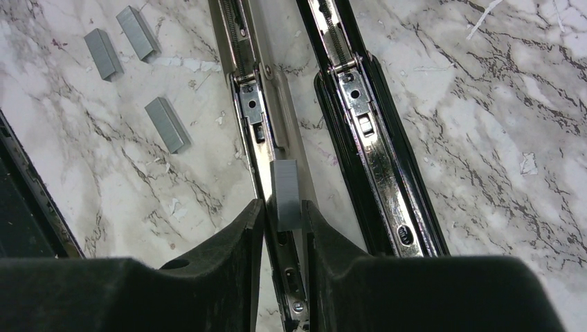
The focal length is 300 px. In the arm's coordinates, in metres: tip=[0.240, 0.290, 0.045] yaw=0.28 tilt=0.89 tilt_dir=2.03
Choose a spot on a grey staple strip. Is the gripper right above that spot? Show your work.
Grey staple strip: pixel (284, 167)
Where the gripper would land: (284, 205)
Gap right in the image: about 0.001 m
Gap up in the image: about 0.019 m
Image right, in the arm's axes = (cos(yaw), sin(yaw)) = (cos(0.28), sin(0.28)) = (0.961, 0.276)
Image up, in the arm's axes = (-sin(yaw), cos(yaw)) = (-0.276, 0.961)
Move = gap right * image right + gap up * image up = 0.001 * (0.961, 0.276) + 0.019 * (-0.276, 0.961) = (-0.004, 0.019) m
New position = tip + move = (0.240, 0.290) + (-0.004, 0.019) = (0.236, 0.309) m
Length of the move = sqrt((-0.004)^2 + 0.019^2) = 0.019 m
Lined up (within 0.02 m)? 0.019 < 0.02, so yes
